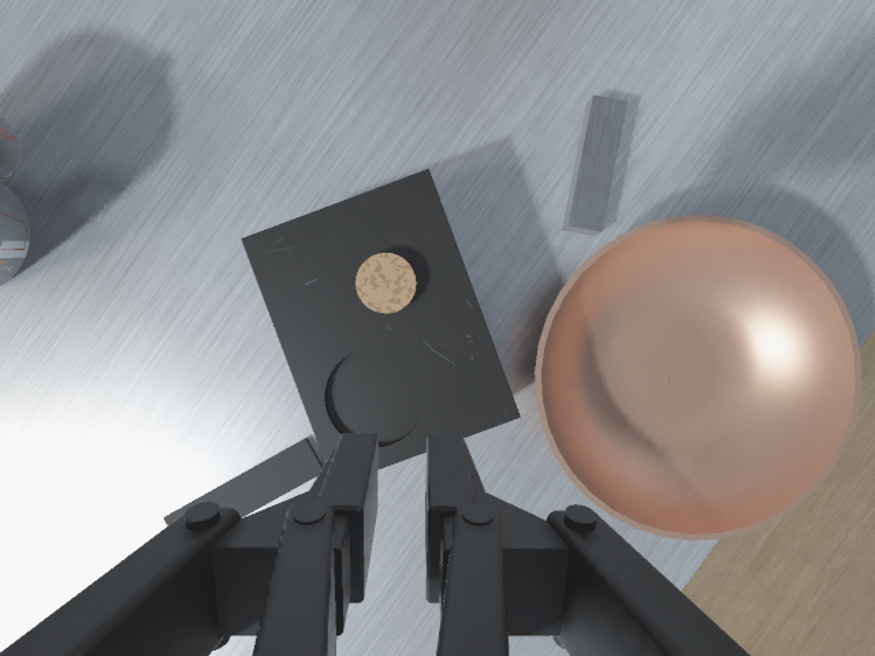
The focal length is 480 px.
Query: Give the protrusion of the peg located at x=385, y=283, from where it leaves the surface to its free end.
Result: 0.006 meters.
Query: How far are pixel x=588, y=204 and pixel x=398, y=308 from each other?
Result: 0.119 meters.
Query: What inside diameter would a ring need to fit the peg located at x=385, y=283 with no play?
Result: 0.026 meters.
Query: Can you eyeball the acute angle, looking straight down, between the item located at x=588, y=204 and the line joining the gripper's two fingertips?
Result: 80°.
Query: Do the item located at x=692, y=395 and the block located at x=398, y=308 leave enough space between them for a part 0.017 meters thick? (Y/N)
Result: N.
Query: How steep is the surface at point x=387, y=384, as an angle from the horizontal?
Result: 0°.
